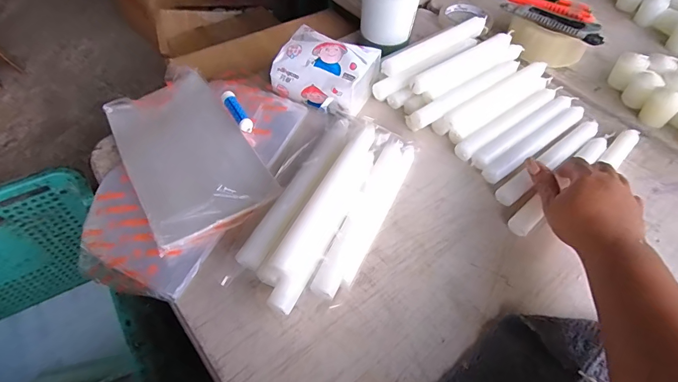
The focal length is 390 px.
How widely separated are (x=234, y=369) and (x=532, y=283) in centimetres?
29.5

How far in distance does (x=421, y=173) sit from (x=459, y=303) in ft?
0.522

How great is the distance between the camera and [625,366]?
0.269 m

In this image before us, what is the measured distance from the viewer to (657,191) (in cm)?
46.7

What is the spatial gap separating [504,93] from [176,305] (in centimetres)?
47.5

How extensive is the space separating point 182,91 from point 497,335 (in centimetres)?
45.9

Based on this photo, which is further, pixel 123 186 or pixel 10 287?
pixel 10 287

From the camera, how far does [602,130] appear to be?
1.659 feet

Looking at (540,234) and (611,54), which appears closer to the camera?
(540,234)

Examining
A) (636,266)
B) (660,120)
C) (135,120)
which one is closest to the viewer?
(636,266)

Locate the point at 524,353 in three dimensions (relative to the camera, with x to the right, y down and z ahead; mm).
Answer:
(162, 142, 337)

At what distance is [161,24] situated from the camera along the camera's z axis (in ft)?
3.960

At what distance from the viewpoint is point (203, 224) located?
15.38 inches

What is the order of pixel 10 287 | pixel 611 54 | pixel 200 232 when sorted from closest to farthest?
1. pixel 200 232
2. pixel 611 54
3. pixel 10 287

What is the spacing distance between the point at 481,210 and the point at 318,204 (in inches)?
7.62

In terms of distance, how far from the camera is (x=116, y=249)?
37.9 cm

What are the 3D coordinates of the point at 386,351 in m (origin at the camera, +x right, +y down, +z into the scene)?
(0.042, 0.142, 0.342)

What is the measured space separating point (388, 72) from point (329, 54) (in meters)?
0.084

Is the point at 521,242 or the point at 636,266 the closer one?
the point at 636,266

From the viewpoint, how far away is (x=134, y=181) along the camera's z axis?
419 millimetres

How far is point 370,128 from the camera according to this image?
428 mm

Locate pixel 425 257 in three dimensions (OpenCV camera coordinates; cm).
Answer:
(9.0, 6.9, 40.2)

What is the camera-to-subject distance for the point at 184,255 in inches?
14.67
